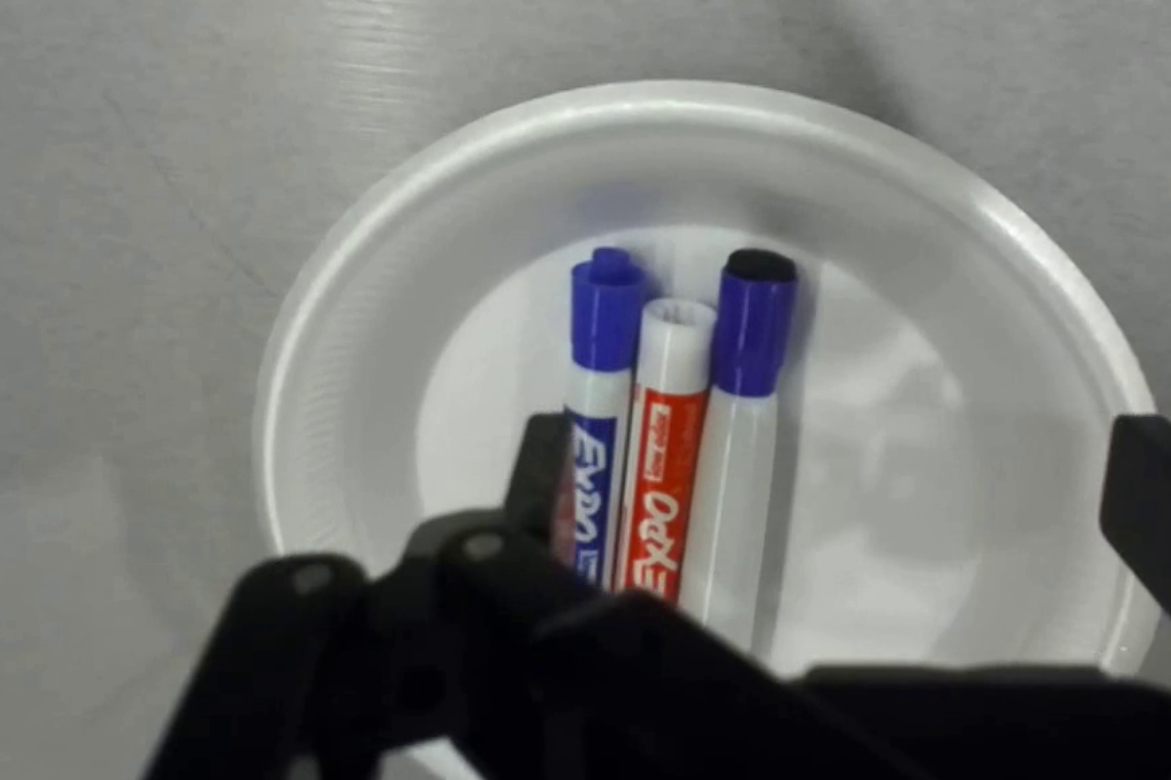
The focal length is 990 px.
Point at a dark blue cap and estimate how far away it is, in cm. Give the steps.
Pixel: (753, 334)
Endpoints: (744, 395), (763, 250)
Size in pixels = sqrt((763 - 744)^2 + (395 - 250)^2) = 146 px
Actual size ≈ 3.4 cm
Distance = focal length * actual size / size in pixels = 990 * 3.4 / 146 = 23.1 cm
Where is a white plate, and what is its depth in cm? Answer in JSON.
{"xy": [346, 238], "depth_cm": 22.9}
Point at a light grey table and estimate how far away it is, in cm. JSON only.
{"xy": [50, 104], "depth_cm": 25.5}
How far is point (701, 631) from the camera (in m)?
0.094
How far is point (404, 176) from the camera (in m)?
0.222
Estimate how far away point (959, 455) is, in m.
0.247
